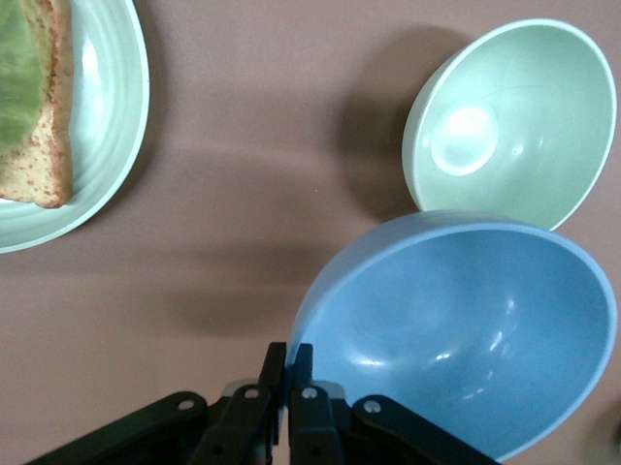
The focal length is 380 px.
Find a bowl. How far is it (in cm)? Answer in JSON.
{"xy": [475, 319], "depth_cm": 18.8}
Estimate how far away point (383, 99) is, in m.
0.249
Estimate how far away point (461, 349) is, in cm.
19.2
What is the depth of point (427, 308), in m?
0.193
